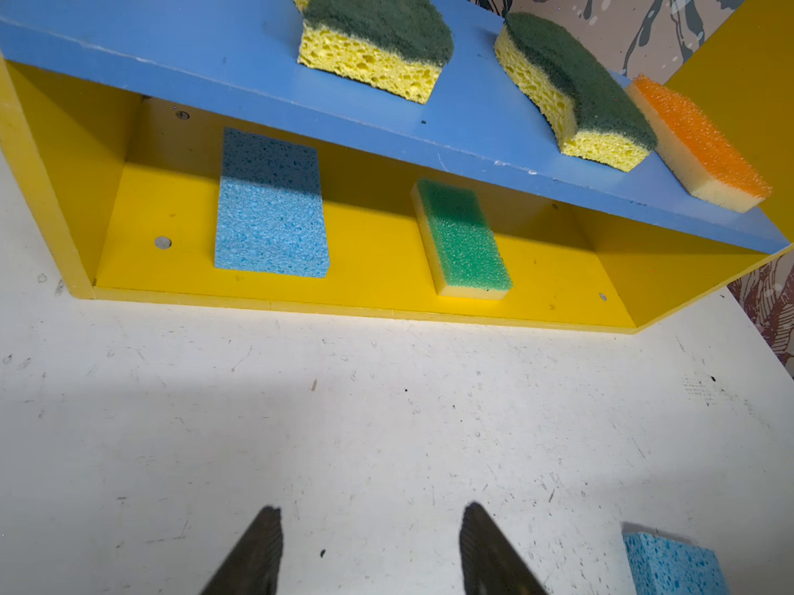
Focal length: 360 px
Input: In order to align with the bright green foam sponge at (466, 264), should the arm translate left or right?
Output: Right
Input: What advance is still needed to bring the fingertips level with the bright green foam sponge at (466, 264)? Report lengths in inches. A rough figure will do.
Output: About 9 inches
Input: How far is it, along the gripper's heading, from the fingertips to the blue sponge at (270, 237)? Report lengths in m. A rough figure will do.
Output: About 0.18 metres
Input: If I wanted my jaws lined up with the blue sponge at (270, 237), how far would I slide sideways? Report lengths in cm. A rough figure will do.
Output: Left: 7 centimetres
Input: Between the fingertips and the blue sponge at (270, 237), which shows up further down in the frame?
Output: The fingertips
